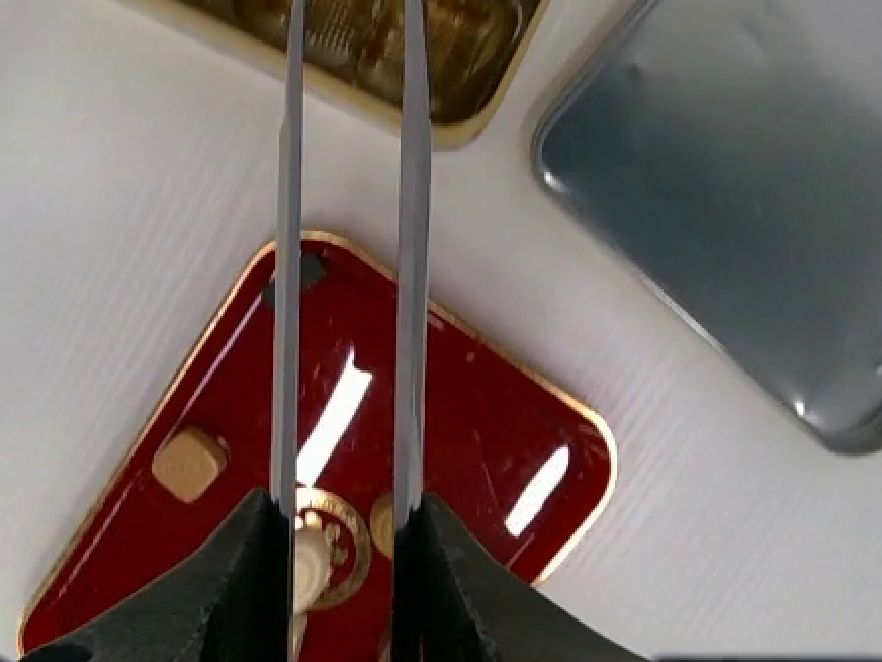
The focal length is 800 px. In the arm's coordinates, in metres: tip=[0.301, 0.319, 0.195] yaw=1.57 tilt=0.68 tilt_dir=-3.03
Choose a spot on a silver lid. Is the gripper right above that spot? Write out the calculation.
Silver lid: at (802, 189)
Going straight down, the gripper lands at: (389, 369)
Gap right in the picture ≈ 0.153 m
Gap up in the picture ≈ 0.072 m
Picture right, in the arm's axes = (cos(yaw), sin(yaw)) = (cos(1.57), sin(1.57)) = (0.001, 1.000)
Picture up, in the arm's axes = (-sin(yaw), cos(yaw)) = (-1.000, 0.001)
Move = gap right · picture right + gap up · picture up = 0.153 · (0.001, 1.000) + 0.072 · (-1.000, 0.001) = (-0.072, 0.153) m
Target = tip + move = (0.301, 0.319) + (-0.072, 0.153) = (0.229, 0.472) m
Length of the move = √((-0.072)² + 0.153²) = 0.169 m
Lined up (within 0.02 m)? 0.169 ≥ 0.02, so no
